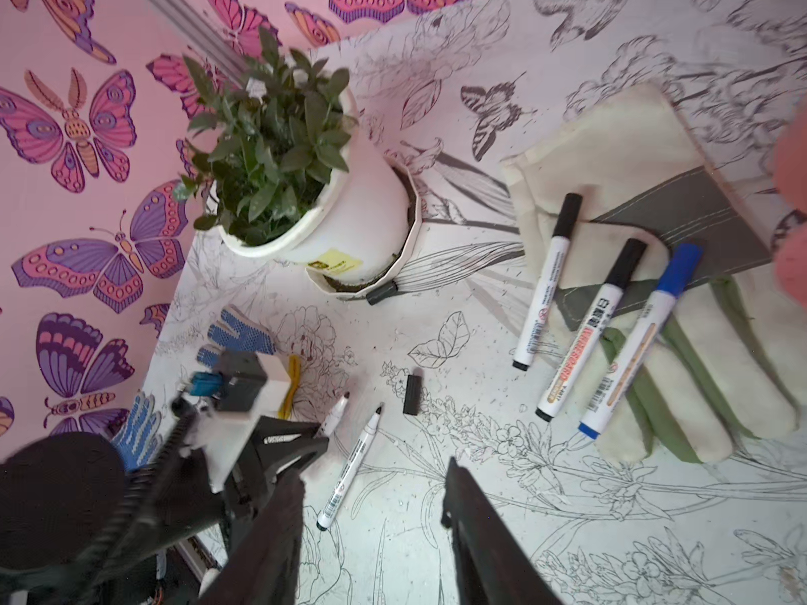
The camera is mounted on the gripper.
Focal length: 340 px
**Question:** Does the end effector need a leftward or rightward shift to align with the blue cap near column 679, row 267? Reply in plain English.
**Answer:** I'm going with right.

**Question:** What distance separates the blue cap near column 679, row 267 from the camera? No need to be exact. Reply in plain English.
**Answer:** It's 0.23 m away.

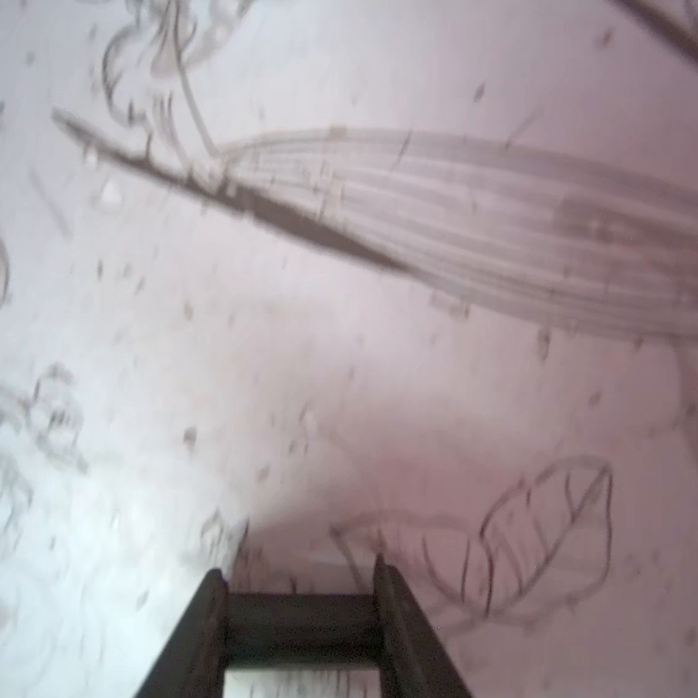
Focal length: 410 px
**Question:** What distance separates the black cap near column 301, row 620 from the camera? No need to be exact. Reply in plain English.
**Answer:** It's 0.09 m away.

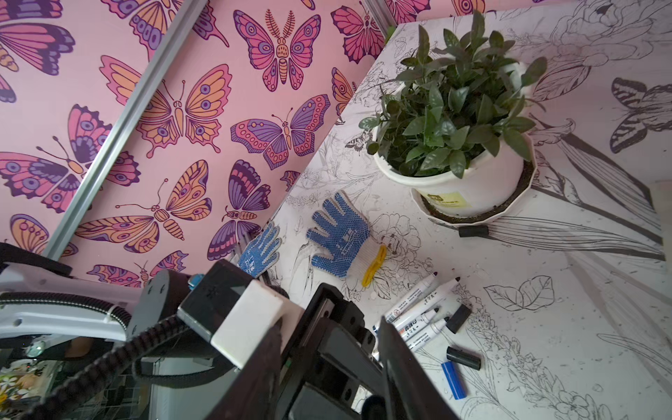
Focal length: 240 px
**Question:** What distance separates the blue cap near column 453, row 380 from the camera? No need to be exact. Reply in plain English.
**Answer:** It's 0.28 m away.

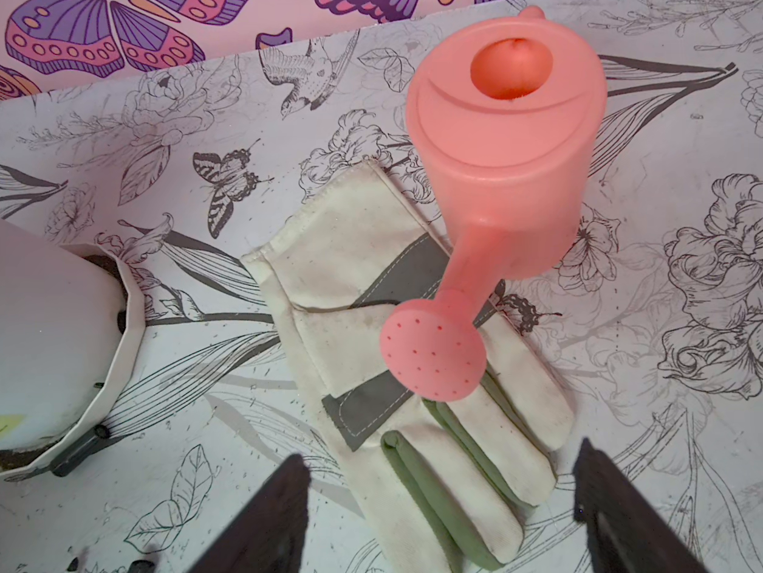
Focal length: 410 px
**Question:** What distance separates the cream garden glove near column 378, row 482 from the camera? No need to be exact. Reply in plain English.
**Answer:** It's 0.24 m away.

